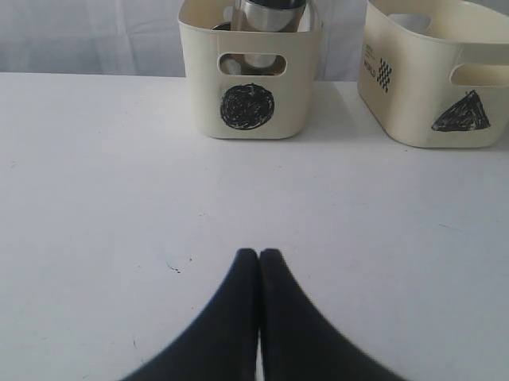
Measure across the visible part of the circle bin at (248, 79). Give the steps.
Real size ≈ 15.4 cm
Edge pixels: (186, 69), (315, 69)
Size in the image = 315 - 186 = 129 px
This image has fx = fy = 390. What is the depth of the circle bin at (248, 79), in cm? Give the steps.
Depth = focal length × real size / size in the image = 390 × 15.4 / 129 = 46.6 cm
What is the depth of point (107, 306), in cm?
29.8
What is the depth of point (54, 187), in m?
0.419
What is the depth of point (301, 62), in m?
0.450
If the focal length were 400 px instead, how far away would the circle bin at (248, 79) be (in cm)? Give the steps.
Depth = focal length × real size / size in the image = 400 × 15.4 / 129 = 47.8 cm
